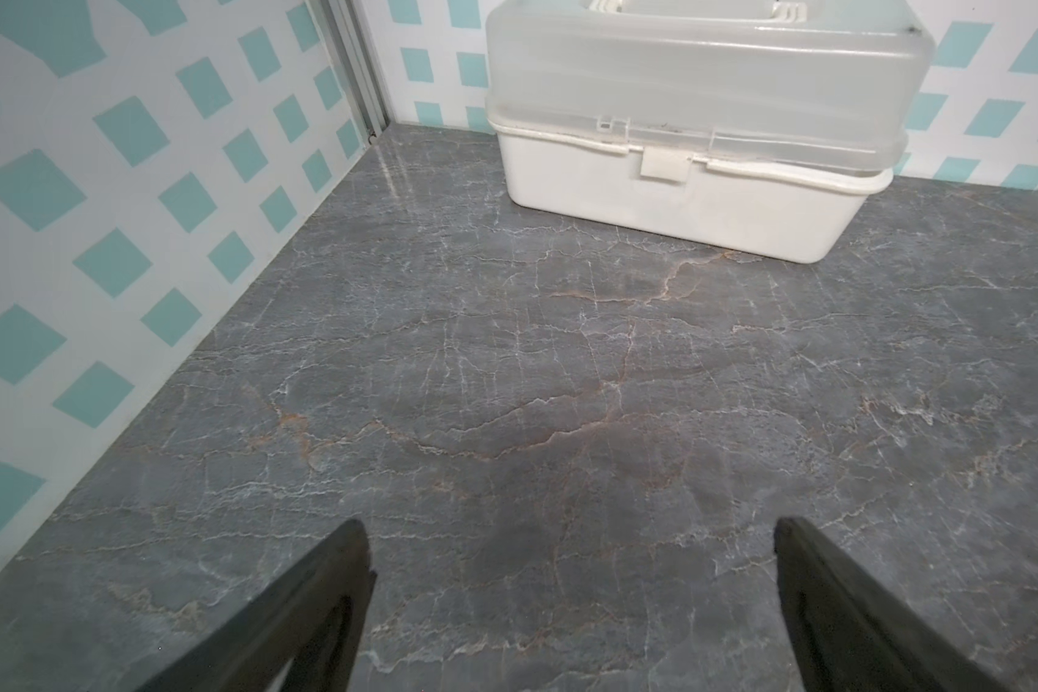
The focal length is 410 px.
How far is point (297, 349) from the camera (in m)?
0.26
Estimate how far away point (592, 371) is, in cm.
24.9
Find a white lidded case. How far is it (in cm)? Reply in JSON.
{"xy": [673, 206], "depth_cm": 29.1}
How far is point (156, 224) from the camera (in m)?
0.28
